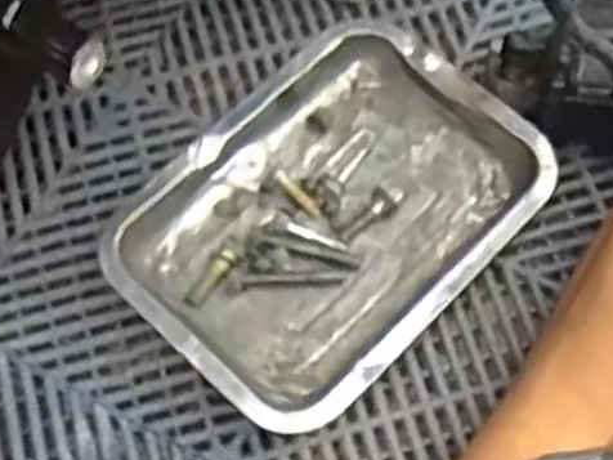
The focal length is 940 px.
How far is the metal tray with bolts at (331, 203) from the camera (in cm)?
59.4
